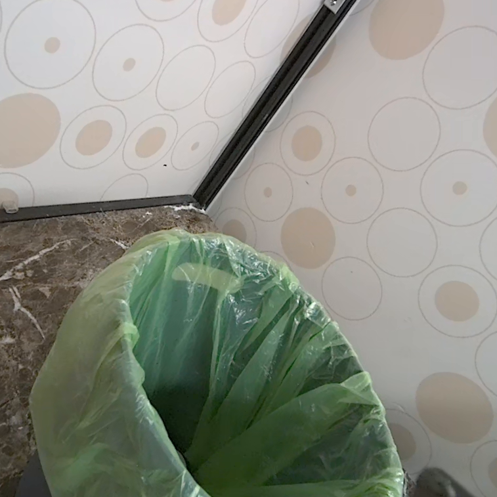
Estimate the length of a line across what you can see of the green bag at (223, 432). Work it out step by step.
True span ≈ 21.7 cm
Edges: (35, 432), (389, 432)
Span in the image = 389 - 35 = 354 px
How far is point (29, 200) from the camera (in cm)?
63.1
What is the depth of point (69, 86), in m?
0.538
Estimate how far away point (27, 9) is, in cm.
43.7
